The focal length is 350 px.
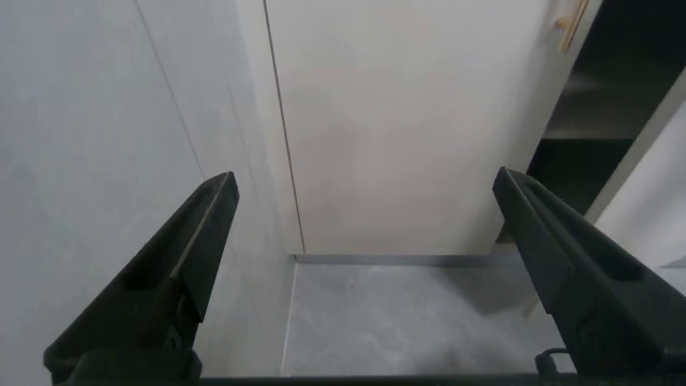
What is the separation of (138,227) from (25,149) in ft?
0.289

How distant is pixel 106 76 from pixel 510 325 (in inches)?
31.92

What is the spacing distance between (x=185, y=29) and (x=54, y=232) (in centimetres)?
19.5

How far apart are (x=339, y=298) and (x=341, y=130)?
404 millimetres

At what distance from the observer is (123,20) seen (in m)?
0.204

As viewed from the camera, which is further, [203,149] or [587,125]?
[587,125]

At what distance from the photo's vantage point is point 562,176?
633 mm

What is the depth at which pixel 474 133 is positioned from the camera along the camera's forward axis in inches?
21.92

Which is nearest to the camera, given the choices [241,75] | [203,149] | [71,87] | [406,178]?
[71,87]

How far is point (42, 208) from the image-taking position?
0.506 feet

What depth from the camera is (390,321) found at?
29.55 inches

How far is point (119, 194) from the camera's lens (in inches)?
8.07

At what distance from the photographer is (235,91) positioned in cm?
41.6

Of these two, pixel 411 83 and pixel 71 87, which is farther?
pixel 411 83

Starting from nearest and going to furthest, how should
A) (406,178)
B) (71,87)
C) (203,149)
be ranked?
(71,87), (203,149), (406,178)

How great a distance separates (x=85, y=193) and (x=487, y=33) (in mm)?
467

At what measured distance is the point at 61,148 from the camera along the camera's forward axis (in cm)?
16.4

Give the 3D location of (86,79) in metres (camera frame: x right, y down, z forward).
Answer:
(-0.132, -0.060, 0.178)

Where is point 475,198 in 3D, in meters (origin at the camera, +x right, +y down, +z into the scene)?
(0.250, 0.004, 0.655)

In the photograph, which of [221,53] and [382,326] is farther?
[382,326]

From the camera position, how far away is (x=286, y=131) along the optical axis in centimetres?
56.1

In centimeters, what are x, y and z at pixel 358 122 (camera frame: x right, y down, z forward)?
(2.5, -11.6, 55.0)

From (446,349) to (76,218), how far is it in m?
0.704
